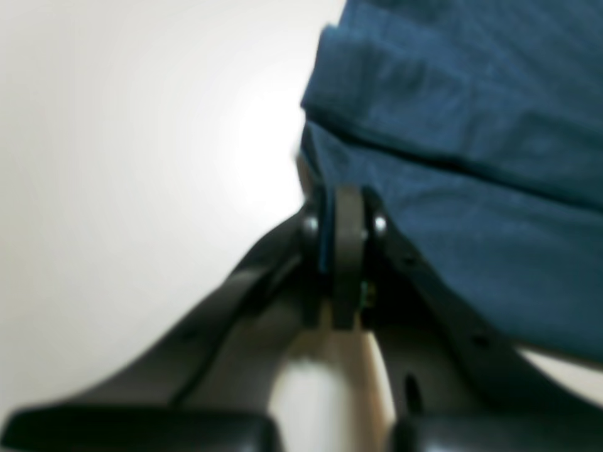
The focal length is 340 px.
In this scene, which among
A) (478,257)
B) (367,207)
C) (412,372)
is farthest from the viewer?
(478,257)

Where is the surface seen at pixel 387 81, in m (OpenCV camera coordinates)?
(0.040, -0.068, 0.157)

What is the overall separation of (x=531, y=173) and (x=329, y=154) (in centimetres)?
10.0

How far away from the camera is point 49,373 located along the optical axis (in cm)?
12.6

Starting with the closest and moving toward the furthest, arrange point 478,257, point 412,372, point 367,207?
point 412,372 < point 367,207 < point 478,257

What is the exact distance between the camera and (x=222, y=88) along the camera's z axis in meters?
0.156

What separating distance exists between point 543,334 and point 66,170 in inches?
8.30

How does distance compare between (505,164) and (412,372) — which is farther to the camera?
(505,164)

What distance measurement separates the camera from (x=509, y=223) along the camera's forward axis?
15.1cm

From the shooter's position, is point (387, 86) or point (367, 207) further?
point (387, 86)

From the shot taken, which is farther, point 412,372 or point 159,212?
point 159,212

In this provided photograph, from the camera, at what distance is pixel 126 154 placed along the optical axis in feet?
0.479

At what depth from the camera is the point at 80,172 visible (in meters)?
0.144

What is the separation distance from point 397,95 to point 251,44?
0.072 m

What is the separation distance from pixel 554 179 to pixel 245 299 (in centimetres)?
16.4

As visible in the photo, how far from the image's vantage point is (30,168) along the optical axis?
0.145 metres

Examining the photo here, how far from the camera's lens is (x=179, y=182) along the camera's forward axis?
144 mm

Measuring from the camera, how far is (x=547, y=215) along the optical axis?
0.153m

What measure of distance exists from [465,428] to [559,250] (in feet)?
0.503

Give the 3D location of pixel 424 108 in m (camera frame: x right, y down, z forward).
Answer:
(0.059, -0.056, 0.158)

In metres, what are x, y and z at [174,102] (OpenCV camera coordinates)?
(-0.054, -0.053, 0.153)

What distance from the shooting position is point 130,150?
146 mm

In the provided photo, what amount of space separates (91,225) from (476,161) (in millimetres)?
166
